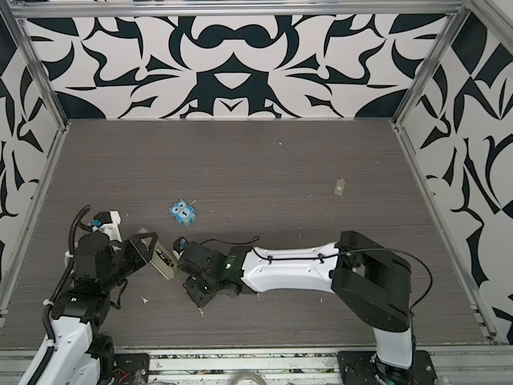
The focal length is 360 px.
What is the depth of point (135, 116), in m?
1.260
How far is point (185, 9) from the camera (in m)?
0.937
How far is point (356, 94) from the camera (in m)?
1.195
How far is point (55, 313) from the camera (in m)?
0.587
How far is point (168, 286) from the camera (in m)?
0.874
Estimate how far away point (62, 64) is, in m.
1.090
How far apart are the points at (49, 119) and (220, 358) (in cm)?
92.9
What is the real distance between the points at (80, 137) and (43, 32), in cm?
36.0
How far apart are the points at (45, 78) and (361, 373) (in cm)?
115.8
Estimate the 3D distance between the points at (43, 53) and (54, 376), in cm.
88.0
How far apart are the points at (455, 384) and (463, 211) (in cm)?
43.5
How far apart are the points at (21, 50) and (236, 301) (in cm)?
90.3
